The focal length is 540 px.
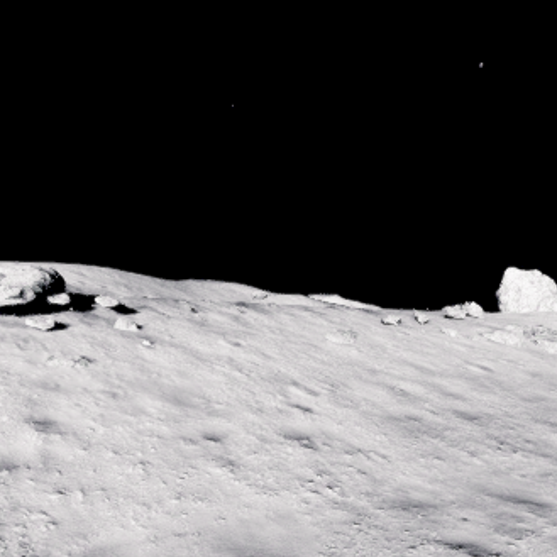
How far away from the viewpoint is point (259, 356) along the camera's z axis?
12608 mm

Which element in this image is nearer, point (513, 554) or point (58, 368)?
point (513, 554)

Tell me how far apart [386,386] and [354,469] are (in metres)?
4.01

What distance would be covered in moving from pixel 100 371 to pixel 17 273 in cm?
399

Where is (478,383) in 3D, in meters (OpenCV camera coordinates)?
(5.02, 2.63, 13.11)

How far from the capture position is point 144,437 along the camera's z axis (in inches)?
331

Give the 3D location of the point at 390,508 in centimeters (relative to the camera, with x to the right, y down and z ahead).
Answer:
(156, 311, 744)

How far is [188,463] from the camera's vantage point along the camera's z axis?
313 inches

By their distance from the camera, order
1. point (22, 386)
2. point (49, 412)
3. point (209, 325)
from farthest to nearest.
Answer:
1. point (209, 325)
2. point (22, 386)
3. point (49, 412)

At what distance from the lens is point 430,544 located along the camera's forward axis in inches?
259

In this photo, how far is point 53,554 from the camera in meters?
5.99

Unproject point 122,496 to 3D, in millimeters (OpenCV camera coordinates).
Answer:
(-1766, 2573, 7038)

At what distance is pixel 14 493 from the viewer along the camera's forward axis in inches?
267

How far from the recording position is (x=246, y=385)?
35.4ft

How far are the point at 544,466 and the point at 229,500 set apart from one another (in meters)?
5.72

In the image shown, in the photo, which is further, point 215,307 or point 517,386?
point 215,307

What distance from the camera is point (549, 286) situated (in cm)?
2558

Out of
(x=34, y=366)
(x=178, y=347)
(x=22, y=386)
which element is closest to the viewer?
(x=22, y=386)

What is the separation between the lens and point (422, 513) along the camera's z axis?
734 centimetres

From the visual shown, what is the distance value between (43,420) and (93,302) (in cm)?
687

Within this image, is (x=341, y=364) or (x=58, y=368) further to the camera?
(x=341, y=364)

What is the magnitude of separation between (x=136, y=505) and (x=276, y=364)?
563 cm

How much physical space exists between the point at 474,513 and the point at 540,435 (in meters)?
4.13
